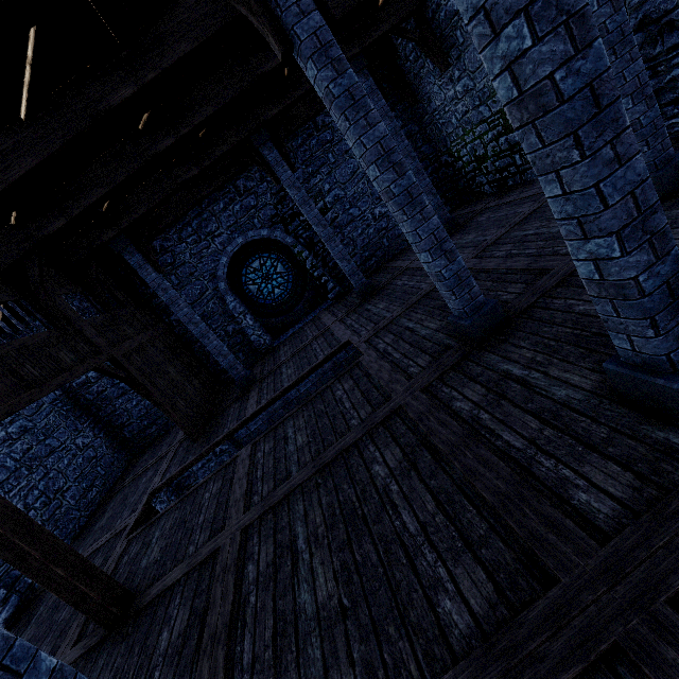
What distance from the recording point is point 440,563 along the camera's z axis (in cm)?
256

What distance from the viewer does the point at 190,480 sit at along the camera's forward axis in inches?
538

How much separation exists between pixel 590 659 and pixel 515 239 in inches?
267

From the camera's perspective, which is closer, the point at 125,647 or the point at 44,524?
the point at 125,647

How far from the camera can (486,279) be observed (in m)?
6.19

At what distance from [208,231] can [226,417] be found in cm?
657

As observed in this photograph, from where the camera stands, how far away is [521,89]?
1.81m

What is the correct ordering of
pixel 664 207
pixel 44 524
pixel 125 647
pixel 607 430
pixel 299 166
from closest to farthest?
1. pixel 607 430
2. pixel 125 647
3. pixel 664 207
4. pixel 44 524
5. pixel 299 166

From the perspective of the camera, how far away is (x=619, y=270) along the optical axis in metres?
2.03

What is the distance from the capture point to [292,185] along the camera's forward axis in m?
9.48

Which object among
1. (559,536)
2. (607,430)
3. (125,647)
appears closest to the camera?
(559,536)

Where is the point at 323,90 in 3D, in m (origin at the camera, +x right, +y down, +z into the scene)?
(-0.18, -2.77, 3.78)

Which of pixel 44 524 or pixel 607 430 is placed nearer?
pixel 607 430

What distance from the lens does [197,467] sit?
13.6m

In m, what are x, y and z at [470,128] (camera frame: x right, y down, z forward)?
(4.10, -6.60, 10.63)

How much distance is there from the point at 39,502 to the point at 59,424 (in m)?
2.81

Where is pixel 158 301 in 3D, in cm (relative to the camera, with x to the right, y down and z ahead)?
(-641, -133, 1203)

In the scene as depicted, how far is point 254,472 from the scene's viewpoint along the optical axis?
18.6ft

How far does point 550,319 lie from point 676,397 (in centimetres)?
204

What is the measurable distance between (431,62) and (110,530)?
15.2 metres

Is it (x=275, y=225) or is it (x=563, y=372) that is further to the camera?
(x=275, y=225)

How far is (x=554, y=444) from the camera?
278cm

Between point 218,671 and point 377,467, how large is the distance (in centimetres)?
226
